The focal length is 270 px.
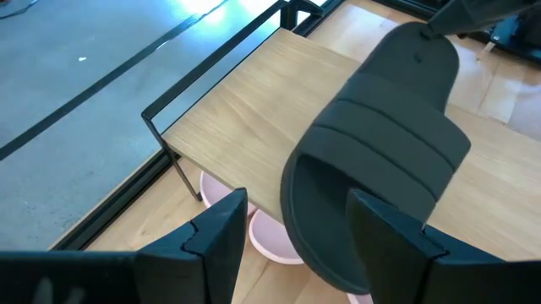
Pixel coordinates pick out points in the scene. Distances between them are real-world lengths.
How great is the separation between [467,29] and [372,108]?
0.154m

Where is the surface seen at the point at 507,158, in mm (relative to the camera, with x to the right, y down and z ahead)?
(215, 3, 248)

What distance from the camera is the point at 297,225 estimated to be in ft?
0.643

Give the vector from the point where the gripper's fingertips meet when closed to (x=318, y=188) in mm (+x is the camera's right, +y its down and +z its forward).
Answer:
(25, 7, 101)

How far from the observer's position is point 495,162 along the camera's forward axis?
9.66 inches

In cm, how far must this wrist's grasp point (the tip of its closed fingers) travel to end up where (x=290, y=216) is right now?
9.3

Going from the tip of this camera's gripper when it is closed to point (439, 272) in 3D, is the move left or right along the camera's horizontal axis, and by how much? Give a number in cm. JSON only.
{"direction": "right", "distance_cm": 2.2}

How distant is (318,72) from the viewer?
12.04 inches

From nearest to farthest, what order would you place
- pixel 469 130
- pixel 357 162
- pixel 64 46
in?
pixel 357 162, pixel 469 130, pixel 64 46

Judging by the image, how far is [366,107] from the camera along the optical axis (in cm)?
21.1

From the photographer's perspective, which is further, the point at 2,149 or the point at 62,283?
the point at 2,149

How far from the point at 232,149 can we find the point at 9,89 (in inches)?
82.48

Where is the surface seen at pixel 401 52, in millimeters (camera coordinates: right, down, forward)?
(123, -98, 260)

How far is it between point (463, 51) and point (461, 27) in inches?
14.09

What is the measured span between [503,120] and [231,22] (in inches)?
77.42

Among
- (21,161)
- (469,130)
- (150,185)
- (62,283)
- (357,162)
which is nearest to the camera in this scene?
(62,283)

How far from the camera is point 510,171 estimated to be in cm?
24.1

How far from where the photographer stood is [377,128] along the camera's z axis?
19.9 cm

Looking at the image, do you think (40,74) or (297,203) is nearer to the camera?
(297,203)

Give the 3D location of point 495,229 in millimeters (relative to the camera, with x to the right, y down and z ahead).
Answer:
(177, 59, 214)

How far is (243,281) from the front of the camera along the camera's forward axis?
1.049ft

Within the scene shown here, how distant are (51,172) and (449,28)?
1.685 m

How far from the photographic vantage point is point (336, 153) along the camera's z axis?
0.635ft

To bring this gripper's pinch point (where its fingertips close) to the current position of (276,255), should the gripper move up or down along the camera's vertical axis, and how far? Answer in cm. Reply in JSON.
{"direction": "down", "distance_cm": 9.8}

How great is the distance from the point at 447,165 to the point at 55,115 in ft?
6.289

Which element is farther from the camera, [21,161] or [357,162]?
[21,161]

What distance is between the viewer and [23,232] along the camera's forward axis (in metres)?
1.191
